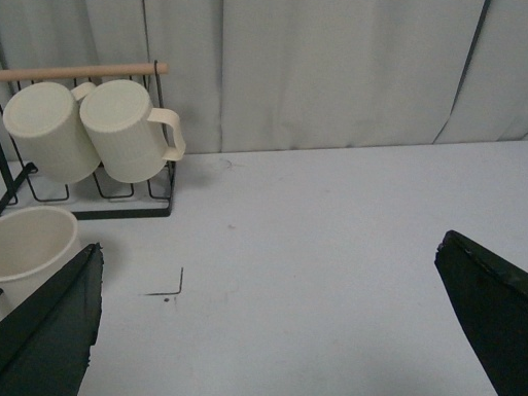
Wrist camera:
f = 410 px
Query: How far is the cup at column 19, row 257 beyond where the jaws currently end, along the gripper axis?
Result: approximately 22.1 centimeters
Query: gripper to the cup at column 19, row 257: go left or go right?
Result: left
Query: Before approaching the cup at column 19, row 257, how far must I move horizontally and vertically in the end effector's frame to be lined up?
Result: left 20.7 centimeters, then down 22.1 centimeters
